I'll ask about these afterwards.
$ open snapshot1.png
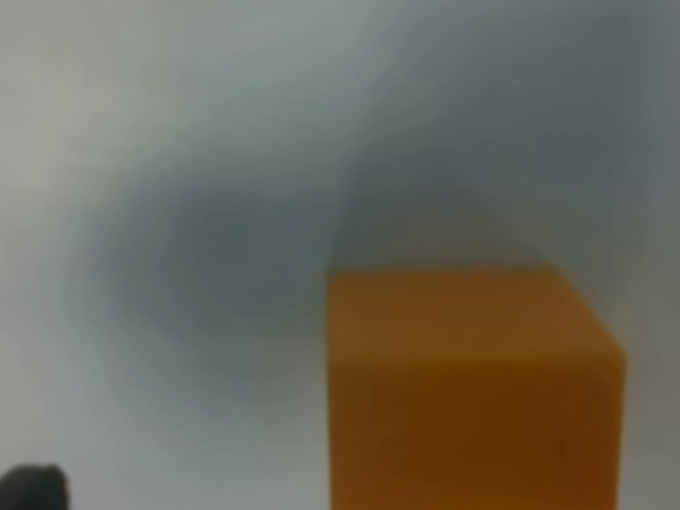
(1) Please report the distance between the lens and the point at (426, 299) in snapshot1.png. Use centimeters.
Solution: Roughly 15.2 cm.
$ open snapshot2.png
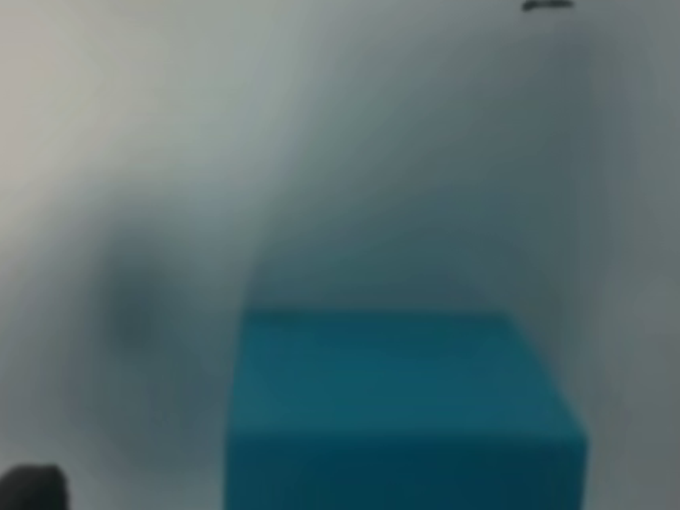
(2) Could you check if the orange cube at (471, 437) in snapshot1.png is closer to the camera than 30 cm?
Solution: yep
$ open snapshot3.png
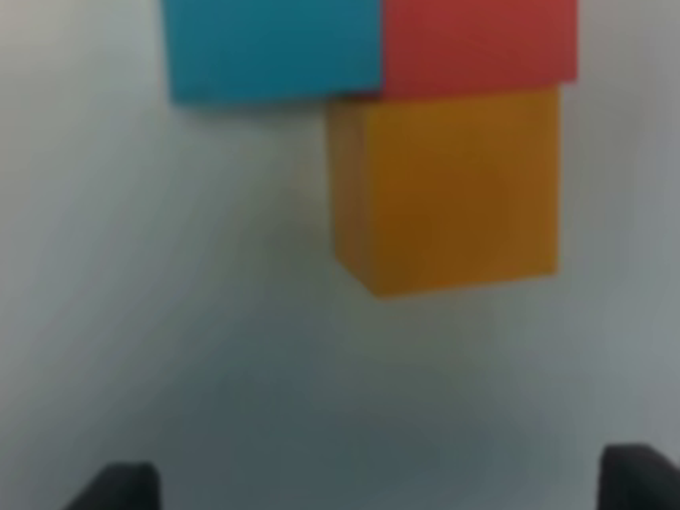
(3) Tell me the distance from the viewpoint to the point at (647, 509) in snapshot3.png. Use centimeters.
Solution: Maybe 10.0 cm.
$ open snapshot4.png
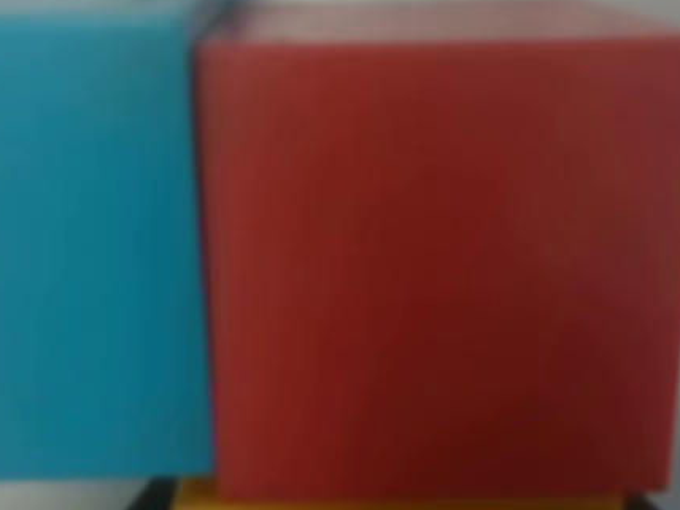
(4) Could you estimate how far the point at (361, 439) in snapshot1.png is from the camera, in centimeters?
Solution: Close to 12.9 cm.
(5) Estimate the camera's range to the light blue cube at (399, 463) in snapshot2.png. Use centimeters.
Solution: About 10.6 cm.
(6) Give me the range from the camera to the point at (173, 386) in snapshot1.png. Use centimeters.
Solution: Looks like 17.0 cm.
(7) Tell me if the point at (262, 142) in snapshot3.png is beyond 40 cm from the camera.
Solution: nope
